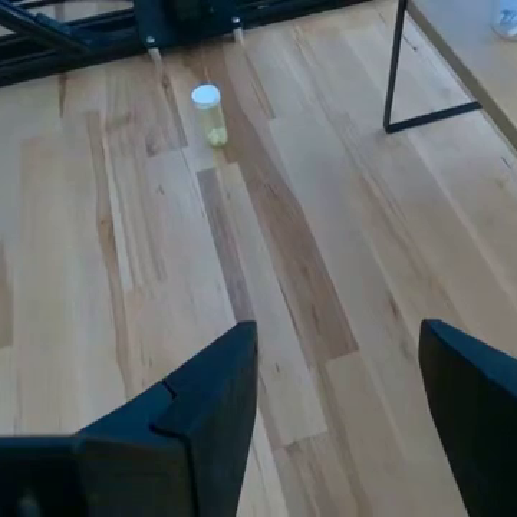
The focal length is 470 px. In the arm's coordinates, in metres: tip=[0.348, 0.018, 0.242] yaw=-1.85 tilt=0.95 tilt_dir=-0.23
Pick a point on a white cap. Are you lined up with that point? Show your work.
White cap: at (204, 95)
Spot straight below the gripper: (342, 491)
Offset right in the image ≈ -0.117 m
Offset up in the image ≈ 0.334 m
Image right, in the arm's axes = (cos(yaw), sin(yaw)) = (cos(-1.85), sin(-1.85)) = (-0.276, -0.961)
Image up, in the arm's axes = (-sin(yaw), cos(yaw)) = (0.961, -0.276)
Move = offset right * image right + offset up * image up = -0.117 * (-0.276, -0.961) + 0.334 * (0.961, -0.276) = (0.353, 0.020) m
Goal = tip + move = (0.348, 0.018) + (0.353, 0.020) = (0.701, 0.038) m
Length of the move = sqrt(0.353^2 + 0.020^2) = 0.354 m
Lined up (within 0.02 m)? 0.354 >= 0.02, so no
